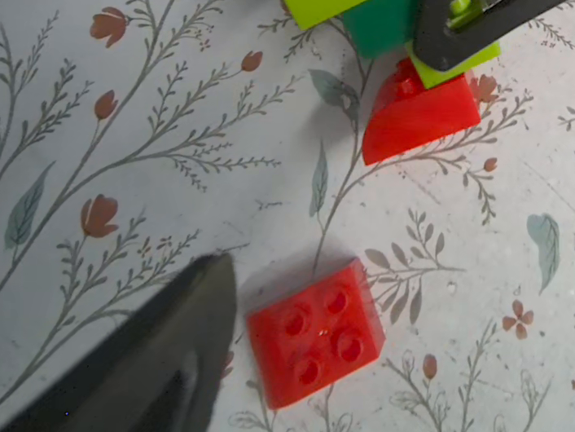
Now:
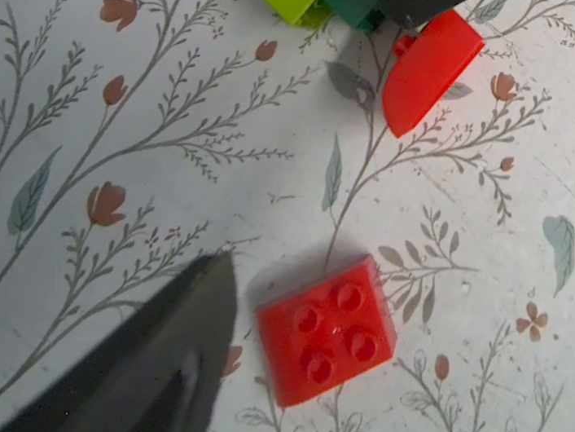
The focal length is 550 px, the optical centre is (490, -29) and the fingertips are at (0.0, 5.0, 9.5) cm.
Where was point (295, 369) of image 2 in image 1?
[283, 372]
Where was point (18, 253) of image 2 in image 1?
[15, 266]
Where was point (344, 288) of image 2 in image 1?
[329, 291]
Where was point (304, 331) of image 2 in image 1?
[291, 334]
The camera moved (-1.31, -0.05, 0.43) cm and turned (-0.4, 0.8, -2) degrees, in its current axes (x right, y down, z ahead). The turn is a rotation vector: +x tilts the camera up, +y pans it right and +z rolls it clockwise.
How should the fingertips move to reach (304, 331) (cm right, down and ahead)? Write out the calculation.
Match in image 1: (291, 334)
Lens distortion: small
Without the rotation = (291, 334) rotated by (0.4, -0.8, 2) degrees = (271, 323)
Shift in x = 271 - 304 = -33 px
Pixels from centre = 271 - 490 = -219 px
Depth = (focal length · move right - pixels from centre · move ahead) / shift = (550 · (-1.31) - (-219) · 0.43) / (-33) = (-720.5 - (-94.17)) / (-33) = -626.33 / (-33) = 19.0 cm
Right of the camera ≈ -6.4 cm
Down from the camera ≈ 11.7 cm
From the fingertips = (right, down, depth) - fingertips = (-6.4, 11.7, 19.0) - (0.0, 5.0, 9.5) = (-6.4, 6.7, 9.5) cm
Between the fingers? no
